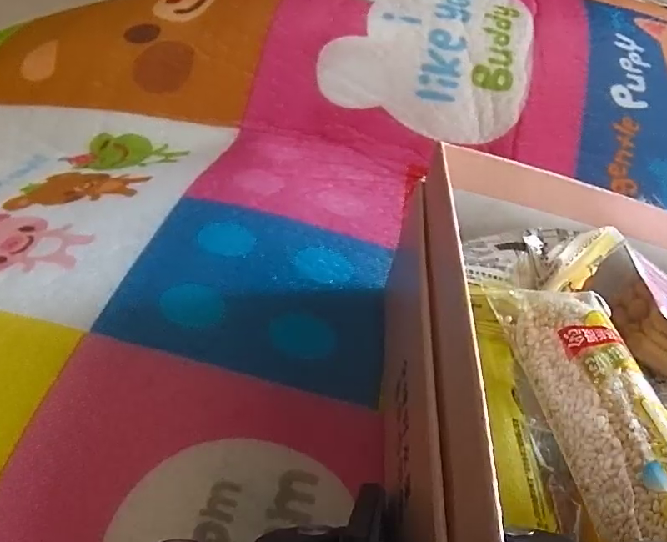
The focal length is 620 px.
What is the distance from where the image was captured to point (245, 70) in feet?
1.183

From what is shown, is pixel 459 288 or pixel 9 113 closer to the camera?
pixel 459 288

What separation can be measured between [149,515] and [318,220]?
0.161m

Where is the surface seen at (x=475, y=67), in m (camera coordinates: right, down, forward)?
(0.083, -0.126, 0.362)

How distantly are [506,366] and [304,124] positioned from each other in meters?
0.239

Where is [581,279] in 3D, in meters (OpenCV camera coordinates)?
(0.077, 0.002, 0.185)

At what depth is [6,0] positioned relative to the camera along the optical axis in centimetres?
84.8

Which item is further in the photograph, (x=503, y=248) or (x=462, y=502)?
(x=503, y=248)

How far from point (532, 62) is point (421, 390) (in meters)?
0.303

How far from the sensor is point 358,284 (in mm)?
245

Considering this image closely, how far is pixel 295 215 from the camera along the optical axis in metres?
0.280

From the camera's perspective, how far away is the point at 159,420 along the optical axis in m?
0.175

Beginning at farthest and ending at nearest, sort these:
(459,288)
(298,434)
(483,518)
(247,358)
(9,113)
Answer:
(9,113)
(247,358)
(298,434)
(459,288)
(483,518)

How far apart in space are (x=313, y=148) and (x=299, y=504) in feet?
0.742

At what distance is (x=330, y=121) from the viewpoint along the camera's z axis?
0.361 meters

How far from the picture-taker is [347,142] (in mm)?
358

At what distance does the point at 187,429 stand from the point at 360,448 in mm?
52

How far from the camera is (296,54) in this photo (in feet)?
1.192

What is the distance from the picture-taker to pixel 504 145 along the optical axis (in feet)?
1.167

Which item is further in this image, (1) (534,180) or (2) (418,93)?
(2) (418,93)

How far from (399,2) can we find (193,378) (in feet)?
0.951

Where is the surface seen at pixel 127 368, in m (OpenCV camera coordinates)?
(-0.066, 0.029, 0.189)

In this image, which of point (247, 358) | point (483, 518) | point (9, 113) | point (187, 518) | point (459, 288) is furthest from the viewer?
point (9, 113)
